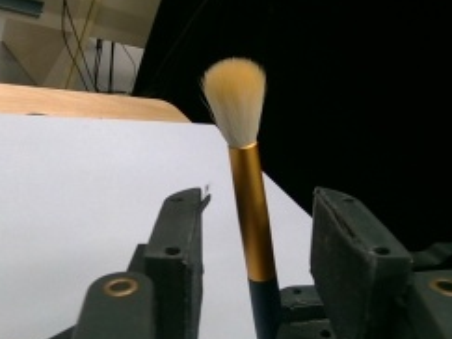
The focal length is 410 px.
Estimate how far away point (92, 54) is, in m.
1.639
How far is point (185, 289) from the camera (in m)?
0.075
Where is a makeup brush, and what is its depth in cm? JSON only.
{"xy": [233, 81], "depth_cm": 8.6}
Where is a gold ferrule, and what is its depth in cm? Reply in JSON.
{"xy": [244, 157], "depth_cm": 9.4}
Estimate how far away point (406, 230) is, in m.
1.013
